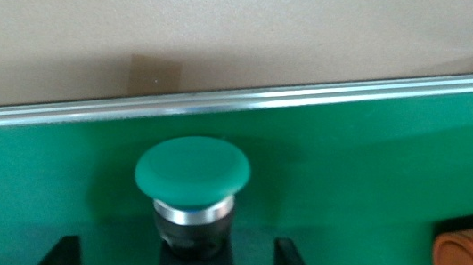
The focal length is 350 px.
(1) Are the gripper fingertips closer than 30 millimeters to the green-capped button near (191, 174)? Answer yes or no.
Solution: No.
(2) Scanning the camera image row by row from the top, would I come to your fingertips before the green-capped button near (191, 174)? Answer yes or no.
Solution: No.
